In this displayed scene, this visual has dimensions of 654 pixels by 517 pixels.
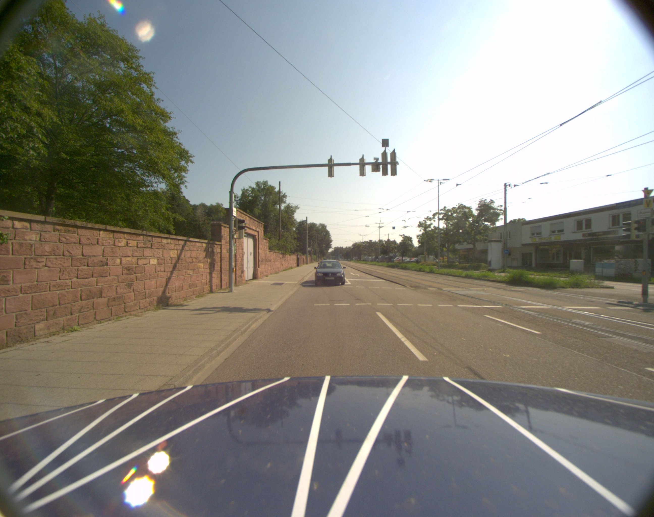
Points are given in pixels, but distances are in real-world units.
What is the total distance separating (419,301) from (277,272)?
47.6ft

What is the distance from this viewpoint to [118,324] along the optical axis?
17.3 ft

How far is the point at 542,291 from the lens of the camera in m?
11.8

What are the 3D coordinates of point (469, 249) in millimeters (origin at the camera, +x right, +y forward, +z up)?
(30014, 48631, 2488)

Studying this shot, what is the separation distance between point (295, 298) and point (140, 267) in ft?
17.2

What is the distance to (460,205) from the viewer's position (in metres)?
36.0

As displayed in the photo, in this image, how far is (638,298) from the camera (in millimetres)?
9498

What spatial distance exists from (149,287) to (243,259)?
257 inches

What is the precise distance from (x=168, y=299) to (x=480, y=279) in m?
18.8

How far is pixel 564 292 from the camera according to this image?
11097 mm

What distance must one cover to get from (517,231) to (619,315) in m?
34.6

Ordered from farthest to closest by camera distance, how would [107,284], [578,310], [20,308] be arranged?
1. [578,310]
2. [107,284]
3. [20,308]

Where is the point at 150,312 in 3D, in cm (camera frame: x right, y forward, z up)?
(-477, 616, -139)

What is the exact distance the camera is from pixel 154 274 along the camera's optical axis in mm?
6340

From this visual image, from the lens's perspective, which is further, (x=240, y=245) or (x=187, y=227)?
(x=187, y=227)

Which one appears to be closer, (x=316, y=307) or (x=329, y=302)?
(x=316, y=307)

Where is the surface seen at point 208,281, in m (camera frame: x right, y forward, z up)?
(-4.77, 9.12, -0.82)

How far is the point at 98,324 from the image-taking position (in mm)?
4792

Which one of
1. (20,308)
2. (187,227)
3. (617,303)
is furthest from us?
(187,227)

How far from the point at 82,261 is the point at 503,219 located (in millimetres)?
43305

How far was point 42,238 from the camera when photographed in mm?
3850

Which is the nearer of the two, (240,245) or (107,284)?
(107,284)

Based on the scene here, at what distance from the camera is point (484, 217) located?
1338 inches
